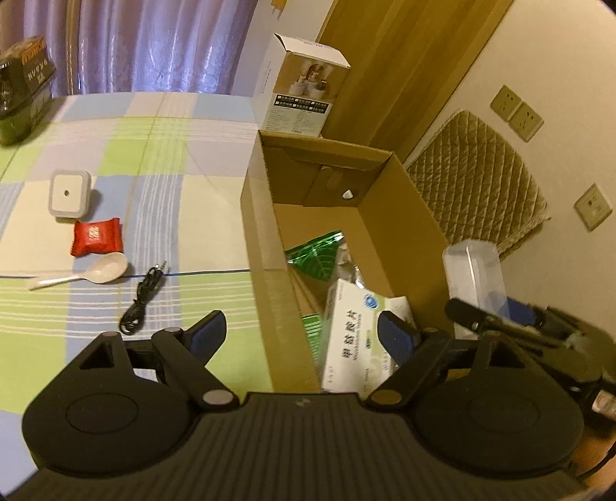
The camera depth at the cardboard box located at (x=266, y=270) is 285 mm.
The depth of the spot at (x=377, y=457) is 42 mm.
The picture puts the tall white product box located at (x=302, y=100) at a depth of 503 mm.
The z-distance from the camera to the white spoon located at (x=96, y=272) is 278 mm.
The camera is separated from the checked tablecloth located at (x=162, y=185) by 389 mm.
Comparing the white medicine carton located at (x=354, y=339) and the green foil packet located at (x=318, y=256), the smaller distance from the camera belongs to the white medicine carton.
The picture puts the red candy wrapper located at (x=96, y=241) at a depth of 287 mm.
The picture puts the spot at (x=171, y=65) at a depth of 1125 mm.
